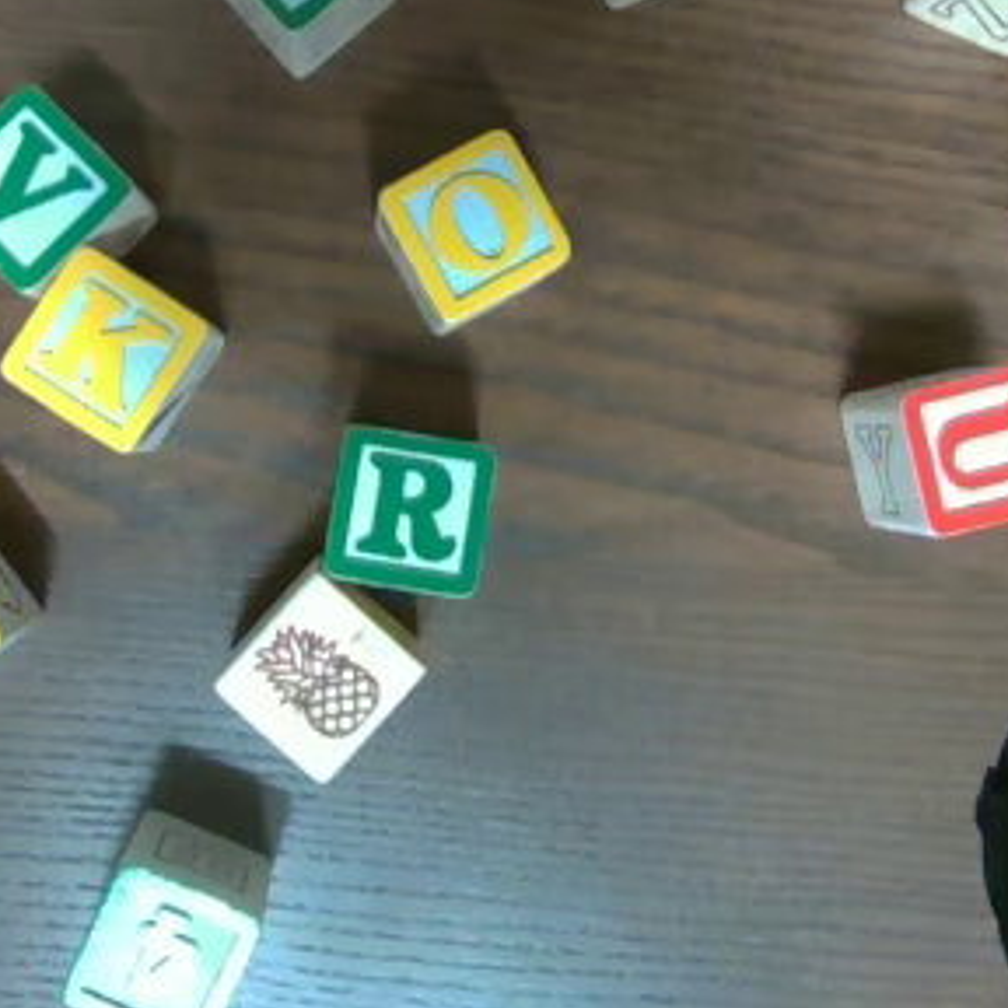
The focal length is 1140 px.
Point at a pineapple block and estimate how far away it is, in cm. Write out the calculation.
Location: (327, 670)
Edges: (264, 737), (377, 608)
Size in pixels = √((377 - 264)² + (737 - 608)²) = 171 px
Real size ≈ 3.3 cm
Distance from the camera = focal length · real size / size in pixels = 1140 · 3.3 / 171 = 22.0 cm
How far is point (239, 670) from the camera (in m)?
0.218
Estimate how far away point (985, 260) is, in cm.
26.1
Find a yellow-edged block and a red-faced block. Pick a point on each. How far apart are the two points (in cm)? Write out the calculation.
Yellow-edged block: at (474, 236), depth ≈ 22.4 cm
Red-faced block: at (950, 435), depth ≈ 22.8 cm
Gap in the image plane ≈ 10.4 cm
Depth gap = 22.8 - 22.4 = 0.4 cm
Straight-line distance = √(gap in the image plane² + depth gap²) = √(10.4² + 0.4²) = 10.4 cm
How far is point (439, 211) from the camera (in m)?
0.224
